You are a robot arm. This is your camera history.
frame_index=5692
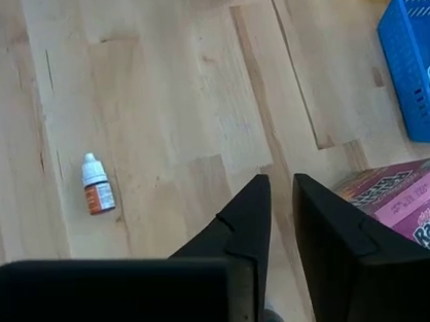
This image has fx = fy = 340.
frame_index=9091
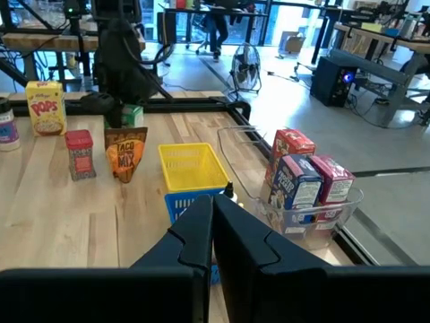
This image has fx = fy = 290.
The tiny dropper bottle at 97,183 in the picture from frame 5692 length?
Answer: About 48 mm, I think.
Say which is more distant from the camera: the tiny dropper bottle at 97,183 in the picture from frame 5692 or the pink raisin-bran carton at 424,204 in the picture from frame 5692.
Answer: It's the tiny dropper bottle.
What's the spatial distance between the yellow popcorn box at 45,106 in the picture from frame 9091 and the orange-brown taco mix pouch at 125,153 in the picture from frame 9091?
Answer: Straight line: 265 mm.
